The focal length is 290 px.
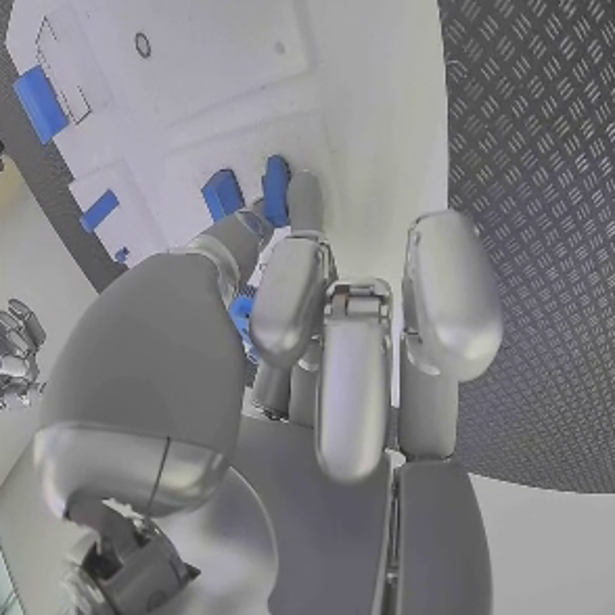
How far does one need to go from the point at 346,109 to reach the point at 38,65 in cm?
27.0

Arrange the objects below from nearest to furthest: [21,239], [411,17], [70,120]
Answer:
[411,17] < [70,120] < [21,239]

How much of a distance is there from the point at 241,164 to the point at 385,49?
85 millimetres

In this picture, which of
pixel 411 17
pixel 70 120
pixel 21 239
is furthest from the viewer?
pixel 21 239

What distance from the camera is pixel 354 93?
0.101 m

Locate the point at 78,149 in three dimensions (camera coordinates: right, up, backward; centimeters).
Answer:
(-22.4, 12.3, -20.3)

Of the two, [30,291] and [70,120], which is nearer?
[70,120]

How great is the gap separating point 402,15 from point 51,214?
62.3 cm

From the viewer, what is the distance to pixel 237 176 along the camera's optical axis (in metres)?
0.146

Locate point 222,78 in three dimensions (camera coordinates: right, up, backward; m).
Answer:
(-0.035, 0.083, -0.108)

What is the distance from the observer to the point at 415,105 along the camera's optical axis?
0.317 ft

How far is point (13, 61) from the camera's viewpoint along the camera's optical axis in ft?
0.493

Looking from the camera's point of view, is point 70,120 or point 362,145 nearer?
point 362,145

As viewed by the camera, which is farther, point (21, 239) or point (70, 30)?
point (21, 239)

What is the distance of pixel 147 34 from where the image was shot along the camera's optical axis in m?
0.102

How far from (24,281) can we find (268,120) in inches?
58.71

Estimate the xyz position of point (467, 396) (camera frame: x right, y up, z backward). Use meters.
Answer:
(0.128, -0.058, -0.213)

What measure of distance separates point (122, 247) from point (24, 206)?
1213 mm

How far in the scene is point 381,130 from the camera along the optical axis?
108mm

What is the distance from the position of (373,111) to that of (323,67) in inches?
0.96

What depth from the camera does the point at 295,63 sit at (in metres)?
0.095

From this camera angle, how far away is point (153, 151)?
16.2cm

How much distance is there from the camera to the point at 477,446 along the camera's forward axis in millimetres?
257
